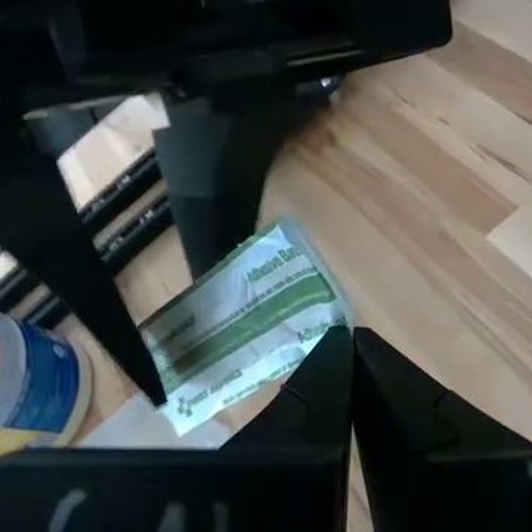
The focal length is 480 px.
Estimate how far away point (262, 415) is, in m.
0.065
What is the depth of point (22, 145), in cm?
9.1
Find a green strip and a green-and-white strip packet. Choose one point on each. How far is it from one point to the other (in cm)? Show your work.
Green strip: pixel (308, 293), depth ~ 11.5 cm
Green-and-white strip packet: pixel (235, 331), depth ~ 12.3 cm
Offset in the image plane ~ 2.1 cm
Depth offset = 12.3 - 11.5 = 0.8 cm
Total distance = sqrt(offset in the image plane**2 + depth offset**2) = sqrt(2.1**2 + 0.8**2) = 2.2 cm
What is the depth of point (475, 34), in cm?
40.0
